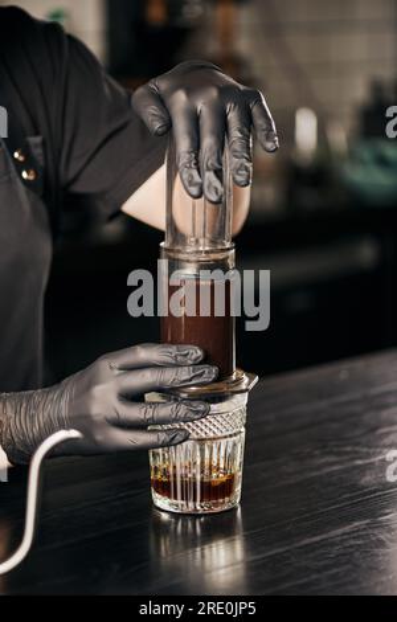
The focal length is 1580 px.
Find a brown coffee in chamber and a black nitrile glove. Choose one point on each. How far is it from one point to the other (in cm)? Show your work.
Brown coffee in chamber: pixel (204, 326), depth ≈ 135.5 cm
Black nitrile glove: pixel (207, 123), depth ≈ 135.8 cm
Difference in the image plane ≈ 17.4 cm
Depth difference = 135.8 - 135.5 = 0.3 cm
Distance = sqrt(difference in the image plane^2 + depth difference^2) = sqrt(17.4^2 + 0.3^2) = 17.4 cm
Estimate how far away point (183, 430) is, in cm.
134.1
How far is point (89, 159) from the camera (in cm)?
183.0
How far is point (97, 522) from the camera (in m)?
1.37
